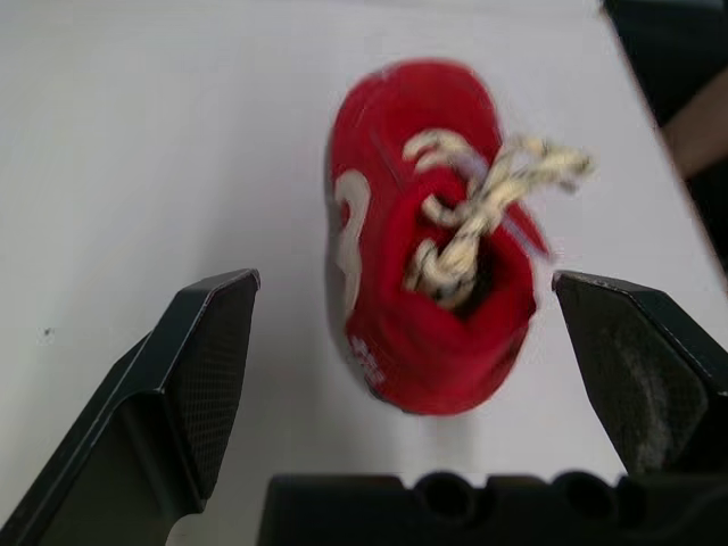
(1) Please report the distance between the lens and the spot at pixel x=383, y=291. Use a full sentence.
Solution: The depth of the spot at pixel x=383, y=291 is 121 mm.
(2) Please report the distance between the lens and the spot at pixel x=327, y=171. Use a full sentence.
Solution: The depth of the spot at pixel x=327, y=171 is 181 mm.
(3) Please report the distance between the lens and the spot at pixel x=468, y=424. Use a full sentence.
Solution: The depth of the spot at pixel x=468, y=424 is 138 mm.
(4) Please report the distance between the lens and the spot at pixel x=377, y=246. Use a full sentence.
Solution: The depth of the spot at pixel x=377, y=246 is 126 mm.
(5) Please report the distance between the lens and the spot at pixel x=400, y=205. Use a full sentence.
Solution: The depth of the spot at pixel x=400, y=205 is 119 mm.
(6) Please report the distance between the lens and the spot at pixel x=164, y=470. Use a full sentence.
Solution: The depth of the spot at pixel x=164, y=470 is 65 mm.
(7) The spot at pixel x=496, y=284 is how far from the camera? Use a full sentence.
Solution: Looking through the camera, the spot at pixel x=496, y=284 is about 123 mm away.
